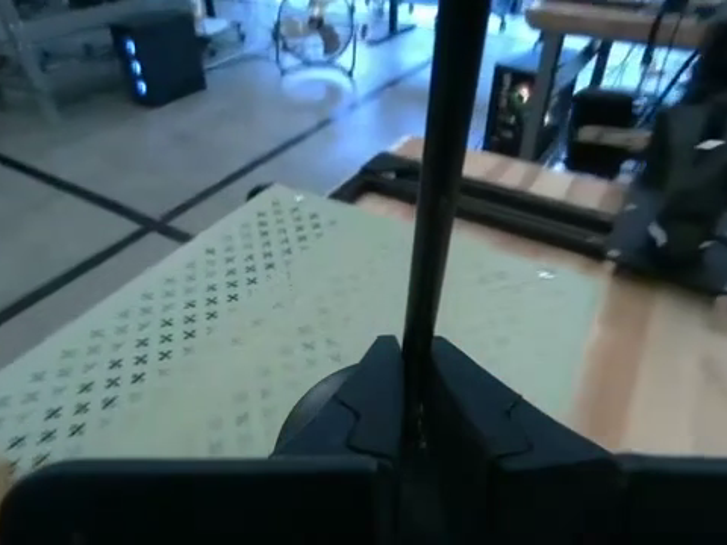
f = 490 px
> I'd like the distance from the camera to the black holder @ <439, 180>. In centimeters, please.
Approximately 7 centimeters.
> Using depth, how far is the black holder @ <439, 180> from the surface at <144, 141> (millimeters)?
About 3362 millimeters apart.
